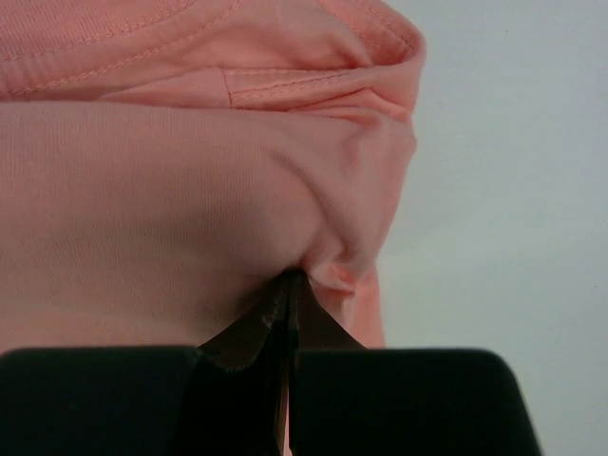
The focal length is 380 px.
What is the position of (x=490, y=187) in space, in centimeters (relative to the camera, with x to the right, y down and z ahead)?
(8.2, -1.9, 16.5)

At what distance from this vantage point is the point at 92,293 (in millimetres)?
111

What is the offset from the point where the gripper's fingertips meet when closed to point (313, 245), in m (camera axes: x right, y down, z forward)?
(0.008, -0.014, -0.025)

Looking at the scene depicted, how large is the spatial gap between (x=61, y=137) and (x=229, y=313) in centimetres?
7.2

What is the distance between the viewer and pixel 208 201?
0.104 m

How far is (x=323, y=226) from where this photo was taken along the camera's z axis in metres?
0.121

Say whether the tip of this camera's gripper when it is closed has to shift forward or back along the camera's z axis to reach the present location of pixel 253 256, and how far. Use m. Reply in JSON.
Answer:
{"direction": "back", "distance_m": 0.033}

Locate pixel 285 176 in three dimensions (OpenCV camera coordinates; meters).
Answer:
(-0.006, -0.016, 0.107)

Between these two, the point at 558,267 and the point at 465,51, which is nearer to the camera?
the point at 465,51

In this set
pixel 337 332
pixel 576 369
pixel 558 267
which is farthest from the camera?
pixel 576 369

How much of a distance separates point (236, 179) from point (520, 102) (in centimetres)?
12.2

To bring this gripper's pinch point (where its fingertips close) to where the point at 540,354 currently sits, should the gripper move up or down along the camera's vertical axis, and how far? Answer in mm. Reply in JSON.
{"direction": "down", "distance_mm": 59}

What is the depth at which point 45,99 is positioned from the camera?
100 millimetres

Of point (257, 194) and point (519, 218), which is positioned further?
point (519, 218)

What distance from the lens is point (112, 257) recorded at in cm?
10.6

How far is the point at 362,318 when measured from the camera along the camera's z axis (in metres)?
0.173

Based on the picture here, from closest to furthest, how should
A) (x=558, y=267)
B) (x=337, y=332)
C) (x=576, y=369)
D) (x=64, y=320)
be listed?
(x=337, y=332)
(x=64, y=320)
(x=558, y=267)
(x=576, y=369)

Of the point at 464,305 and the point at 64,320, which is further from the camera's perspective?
the point at 464,305

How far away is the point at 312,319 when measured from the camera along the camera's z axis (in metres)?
0.095

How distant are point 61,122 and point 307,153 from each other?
2.49 inches

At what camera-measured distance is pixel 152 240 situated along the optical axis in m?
0.107

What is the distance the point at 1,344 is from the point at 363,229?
0.121m

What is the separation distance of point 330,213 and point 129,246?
60 mm

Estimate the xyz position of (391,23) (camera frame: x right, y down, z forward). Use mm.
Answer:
(27, -66, 119)

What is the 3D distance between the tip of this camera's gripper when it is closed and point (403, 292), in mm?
59

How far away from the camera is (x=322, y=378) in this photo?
32mm

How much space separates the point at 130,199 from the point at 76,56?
39mm
